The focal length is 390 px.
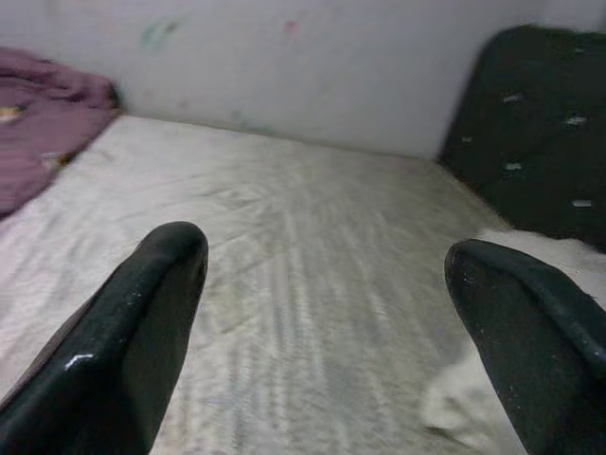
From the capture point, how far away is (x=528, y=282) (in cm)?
7.3

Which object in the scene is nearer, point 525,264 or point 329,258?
point 525,264

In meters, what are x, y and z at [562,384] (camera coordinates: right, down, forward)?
(0.043, 0.026, 0.064)

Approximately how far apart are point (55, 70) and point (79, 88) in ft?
0.287

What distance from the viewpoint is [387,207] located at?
1.129m

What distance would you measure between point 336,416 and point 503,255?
492 millimetres

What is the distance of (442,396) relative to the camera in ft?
1.728

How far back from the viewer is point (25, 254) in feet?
2.148

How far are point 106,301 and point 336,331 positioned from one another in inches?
24.04

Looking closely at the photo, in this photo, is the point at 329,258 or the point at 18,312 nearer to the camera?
the point at 18,312

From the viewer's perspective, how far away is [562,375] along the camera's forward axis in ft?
0.209

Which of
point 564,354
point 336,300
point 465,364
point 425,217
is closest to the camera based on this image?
point 564,354

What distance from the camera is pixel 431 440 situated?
510 millimetres

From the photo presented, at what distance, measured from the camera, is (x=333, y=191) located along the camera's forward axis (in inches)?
44.87

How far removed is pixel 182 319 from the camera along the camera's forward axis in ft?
0.284

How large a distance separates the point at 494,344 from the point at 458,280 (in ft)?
0.060

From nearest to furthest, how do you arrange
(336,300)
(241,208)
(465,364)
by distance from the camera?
1. (465,364)
2. (336,300)
3. (241,208)

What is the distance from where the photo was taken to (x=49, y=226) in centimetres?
73.3

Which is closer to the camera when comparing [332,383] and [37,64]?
[332,383]

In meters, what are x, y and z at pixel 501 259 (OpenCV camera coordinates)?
(0.042, 0.007, 0.083)

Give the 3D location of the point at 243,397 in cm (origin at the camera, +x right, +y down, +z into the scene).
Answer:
(-8.2, 22.5, 50.9)

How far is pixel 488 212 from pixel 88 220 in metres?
1.136

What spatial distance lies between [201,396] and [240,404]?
2.00 inches
